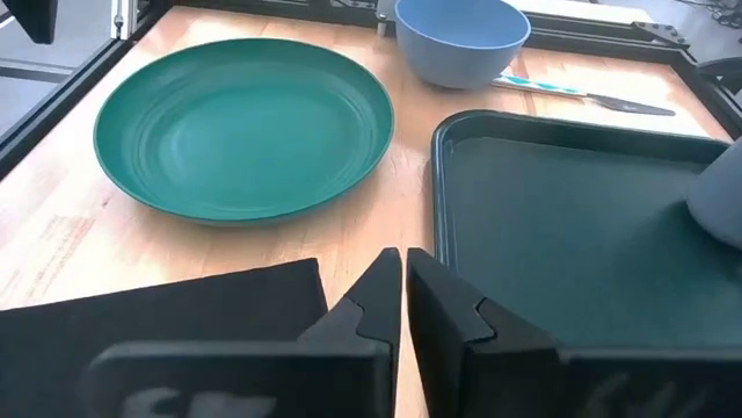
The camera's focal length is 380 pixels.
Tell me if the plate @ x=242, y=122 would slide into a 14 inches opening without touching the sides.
Yep
